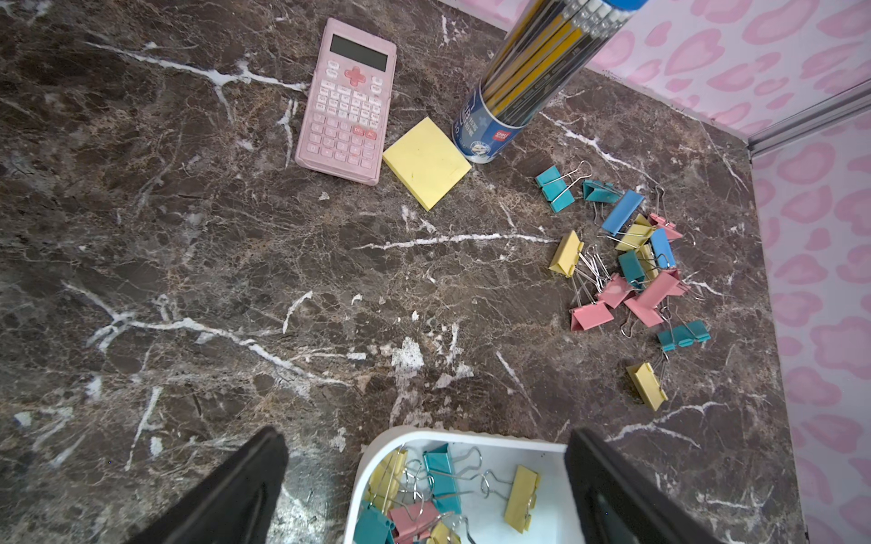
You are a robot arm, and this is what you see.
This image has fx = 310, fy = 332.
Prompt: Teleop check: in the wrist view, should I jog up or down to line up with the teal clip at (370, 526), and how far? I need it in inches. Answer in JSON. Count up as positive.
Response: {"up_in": -7.4}

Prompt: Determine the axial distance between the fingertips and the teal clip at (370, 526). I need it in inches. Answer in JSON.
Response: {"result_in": 2.6}

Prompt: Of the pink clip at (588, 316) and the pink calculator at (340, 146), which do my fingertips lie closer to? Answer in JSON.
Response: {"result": "pink calculator"}

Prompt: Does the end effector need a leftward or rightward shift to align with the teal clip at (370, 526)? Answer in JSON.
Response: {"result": "left"}

